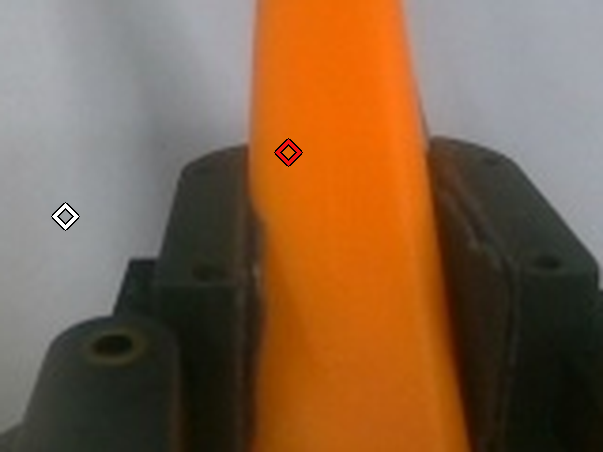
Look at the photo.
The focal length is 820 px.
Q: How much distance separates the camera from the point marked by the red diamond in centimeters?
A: 9.3 centimetres.
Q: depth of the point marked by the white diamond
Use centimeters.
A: 16.3 centimetres.
